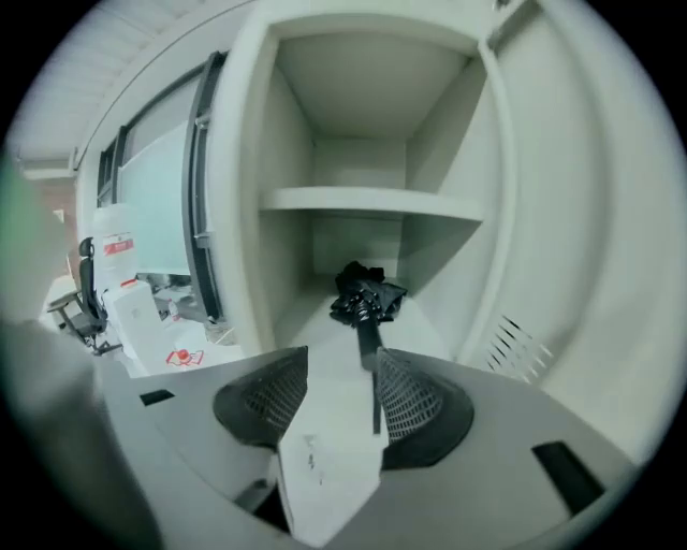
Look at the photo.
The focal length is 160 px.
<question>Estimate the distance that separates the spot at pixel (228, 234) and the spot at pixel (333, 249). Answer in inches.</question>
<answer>Close to 16.4 in.</answer>
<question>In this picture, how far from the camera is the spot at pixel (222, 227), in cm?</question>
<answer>13.1 cm from the camera.</answer>
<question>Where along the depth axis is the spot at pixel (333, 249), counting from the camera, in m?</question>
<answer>Approximately 0.540 m.</answer>
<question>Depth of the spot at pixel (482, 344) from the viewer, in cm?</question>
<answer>I'd say 13.9 cm.</answer>
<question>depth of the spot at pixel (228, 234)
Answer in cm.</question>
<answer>13.3 cm or so.</answer>
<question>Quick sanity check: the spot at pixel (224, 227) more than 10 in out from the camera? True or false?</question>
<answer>False</answer>
